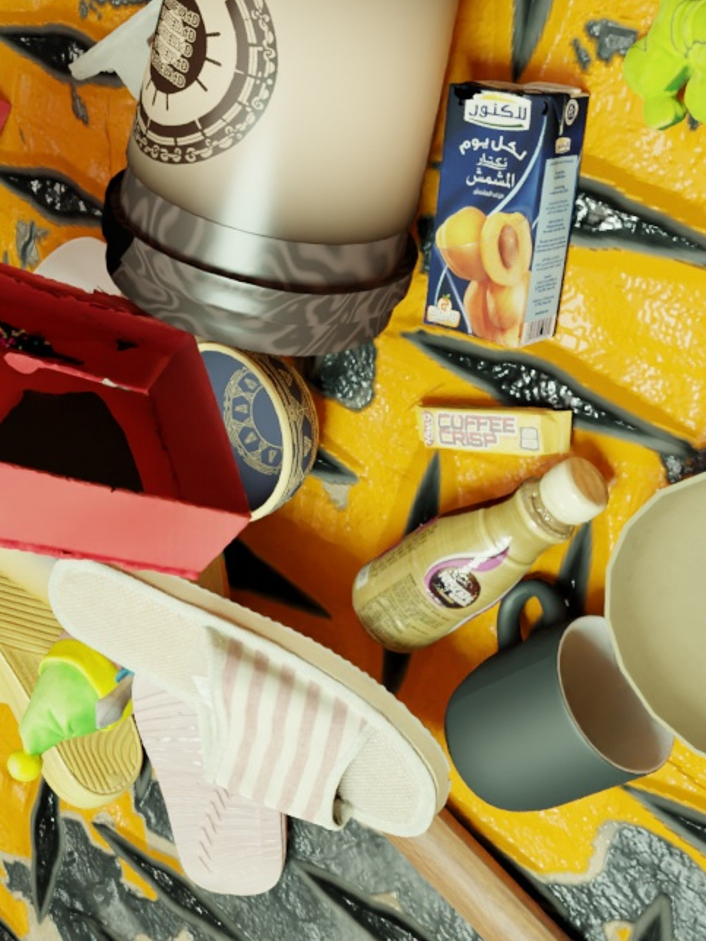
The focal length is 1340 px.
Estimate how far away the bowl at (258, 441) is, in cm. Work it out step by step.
Edges: (212, 342), (266, 516)
Actual size ≈ 11.3 cm
Apparent size = sqrt((266 - 212)^2 + (516 - 342)^2) = 182 px
Depth = focal length * actual size / apparent size = 1340 * 11.3 / 182 = 83.2 cm
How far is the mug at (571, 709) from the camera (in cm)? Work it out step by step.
Edges: (510, 590), (623, 784)
Actual size ≈ 12.1 cm
Apparent size = sqrt((623 - 510)^2 + (784 - 590)^2) = 225 px
Depth = focal length * actual size / apparent size = 1340 * 12.1 / 225 = 72.1 cm
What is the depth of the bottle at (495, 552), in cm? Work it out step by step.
Edges: (361, 625), (599, 470)
Actual size ≈ 15.6 cm
Apparent size = sqrt((599 - 361)^2 + (625 - 470)^2) = 284 px
Depth = focal length * actual size / apparent size = 1340 * 15.6 / 284 = 73.6 cm
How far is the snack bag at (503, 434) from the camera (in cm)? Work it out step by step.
Edges: (420, 429), (570, 433)
Actual size ≈ 8.3 cm
Apparent size = sqrt((570 - 420)^2 + (433 - 429)^2) = 150 px
Depth = focal length * actual size / apparent size = 1340 * 8.3 / 150 = 74.1 cm
